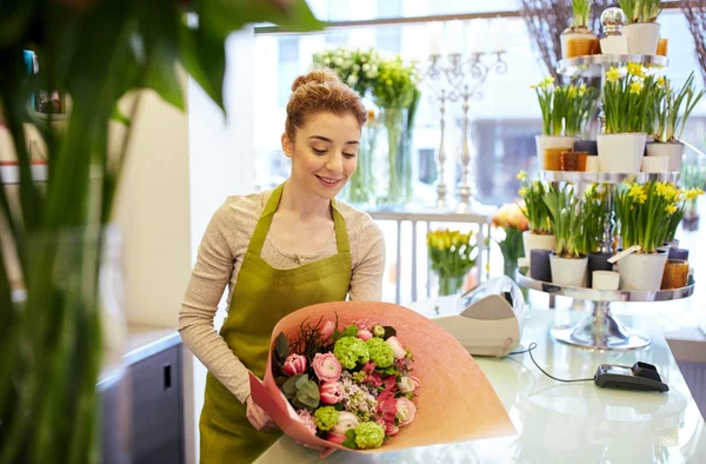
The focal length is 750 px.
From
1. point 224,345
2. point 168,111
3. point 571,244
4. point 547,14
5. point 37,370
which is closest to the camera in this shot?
point 37,370

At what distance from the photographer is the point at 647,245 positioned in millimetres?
2328

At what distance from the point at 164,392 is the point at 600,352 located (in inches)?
64.1

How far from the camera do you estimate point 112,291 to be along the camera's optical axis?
491 millimetres

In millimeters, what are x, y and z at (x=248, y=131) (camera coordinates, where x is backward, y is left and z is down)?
(-3469, 482, -466)

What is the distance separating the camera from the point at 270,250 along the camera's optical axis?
1.90 metres

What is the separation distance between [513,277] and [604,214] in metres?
0.87

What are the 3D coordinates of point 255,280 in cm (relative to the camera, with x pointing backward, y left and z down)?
(-188, 24, 12)

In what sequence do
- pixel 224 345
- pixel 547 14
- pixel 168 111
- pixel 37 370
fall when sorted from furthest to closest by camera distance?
1. pixel 547 14
2. pixel 168 111
3. pixel 224 345
4. pixel 37 370

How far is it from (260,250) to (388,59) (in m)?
2.33

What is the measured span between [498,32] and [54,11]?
11.7 ft

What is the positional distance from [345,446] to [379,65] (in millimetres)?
2943

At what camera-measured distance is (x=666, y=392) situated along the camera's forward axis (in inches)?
75.4

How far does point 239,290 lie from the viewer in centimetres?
190

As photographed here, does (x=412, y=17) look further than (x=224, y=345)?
Yes

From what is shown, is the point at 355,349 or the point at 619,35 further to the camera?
the point at 619,35

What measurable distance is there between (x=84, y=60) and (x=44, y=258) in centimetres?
12

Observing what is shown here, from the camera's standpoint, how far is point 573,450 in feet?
4.93

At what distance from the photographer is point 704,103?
3779 millimetres

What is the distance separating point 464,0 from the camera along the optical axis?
13.3ft

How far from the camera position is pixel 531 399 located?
6.00 feet

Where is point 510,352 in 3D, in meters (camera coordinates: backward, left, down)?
(-2.22, -0.47, 0.36)

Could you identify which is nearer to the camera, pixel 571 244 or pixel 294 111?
pixel 294 111
